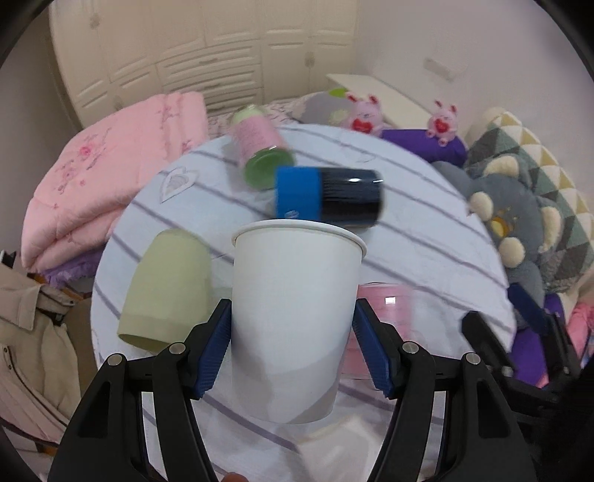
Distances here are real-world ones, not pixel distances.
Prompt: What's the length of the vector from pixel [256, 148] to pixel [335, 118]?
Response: About 93 centimetres.

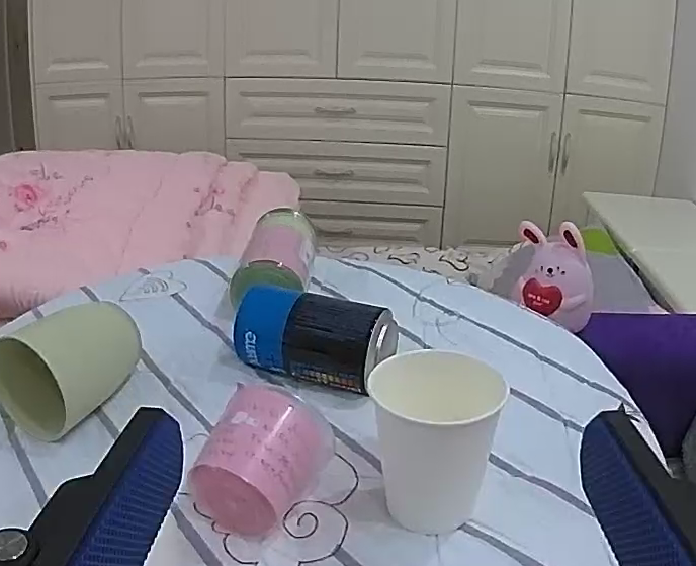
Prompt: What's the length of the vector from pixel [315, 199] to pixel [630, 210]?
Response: About 109 centimetres.

